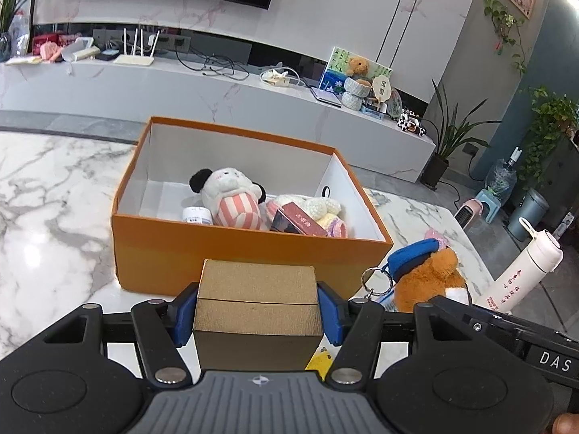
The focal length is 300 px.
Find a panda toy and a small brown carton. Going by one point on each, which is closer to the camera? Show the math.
Panda toy: at (228, 198), depth: about 38.8 cm
Small brown carton: at (256, 310), depth: about 11.6 cm
Depths: 11.6 < 38.8
Answer: small brown carton
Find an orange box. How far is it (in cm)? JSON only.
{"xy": [242, 246], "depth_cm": 27.6}
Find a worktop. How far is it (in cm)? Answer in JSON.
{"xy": [29, 230], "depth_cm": 32.2}
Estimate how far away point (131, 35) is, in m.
1.268
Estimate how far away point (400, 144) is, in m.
1.584
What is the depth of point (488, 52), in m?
1.379
